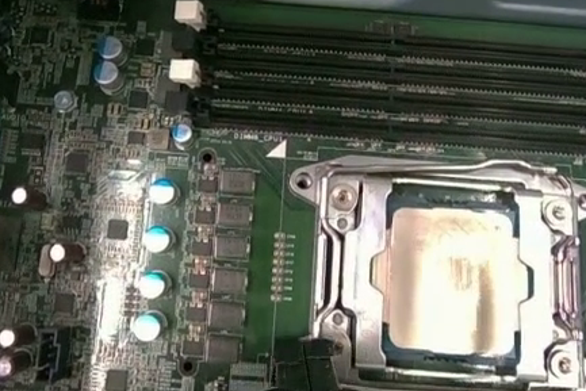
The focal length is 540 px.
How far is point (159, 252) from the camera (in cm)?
16.9
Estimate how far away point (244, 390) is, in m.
0.164
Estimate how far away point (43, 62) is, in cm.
18.3
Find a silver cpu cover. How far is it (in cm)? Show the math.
Pixel: (447, 291)
Edges: (314, 279), (580, 284)
Size in the image = √((580 - 314)² + (284 - 279)²) = 266 px
Real size ≈ 8.4 cm
Distance from the camera = focal length × real size / size in the image = 540 × 8.4 / 266 = 17.1 cm
